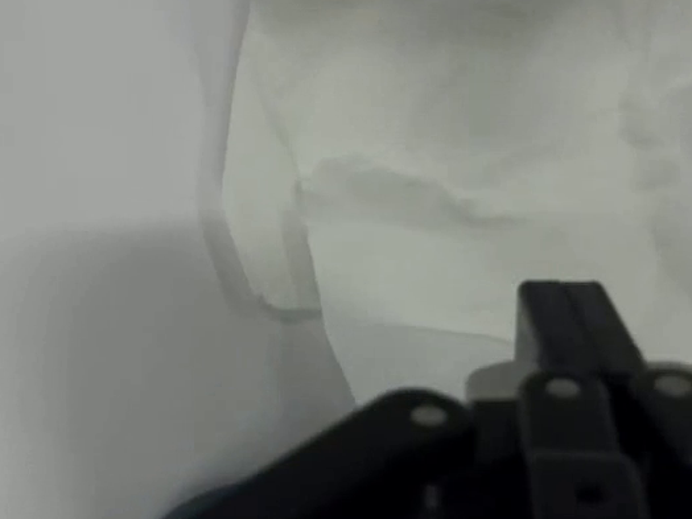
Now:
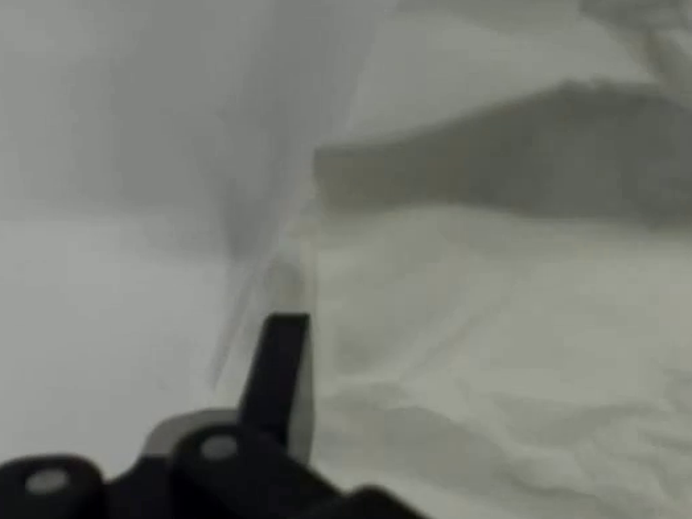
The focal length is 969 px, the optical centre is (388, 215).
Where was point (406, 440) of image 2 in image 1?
[491, 143]
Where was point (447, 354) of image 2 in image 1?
[523, 67]
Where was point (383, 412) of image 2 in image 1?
[472, 119]
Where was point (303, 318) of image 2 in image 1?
on the gripper
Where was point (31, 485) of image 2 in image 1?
on the gripper
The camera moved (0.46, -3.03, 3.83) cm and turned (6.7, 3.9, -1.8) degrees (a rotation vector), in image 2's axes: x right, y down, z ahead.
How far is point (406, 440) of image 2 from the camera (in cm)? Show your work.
In image 1: (491, 143)
Lens distortion: small
With the camera's turn undone = (491, 143) rotated by (-6.7, -3.9, 1.8) degrees = (425, 259)
Shift in y = 259 - 440 = -181 px
Pixels from centre = 259 - 215 = 44 px
Depth = (focal length · move down - pixels from centre · move ahead) / shift = (969 · (-3.03) - 44 · 3.83) / (-181) = (-2936.07 - 168.52) / (-181) = -3104.59 / (-181) = 17.2 cm
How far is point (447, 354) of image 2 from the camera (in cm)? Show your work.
In image 1: (523, 67)
Lens distortion: small
With the camera's turn undone = (523, 67) rotated by (-6.7, -3.9, 1.8) degrees = (458, 185)
Shift in y = 185 - 354 = -169 px
Pixels from centre = 185 - 215 = -30 px
Depth = (focal length · move down - pixels from centre · move ahead) / shift = (969 · (-3.03) - (-30) · 3.83) / (-169) = (-2936.07 - (-114.9)) / (-169) = -2821.17 / (-169) = 16.7 cm
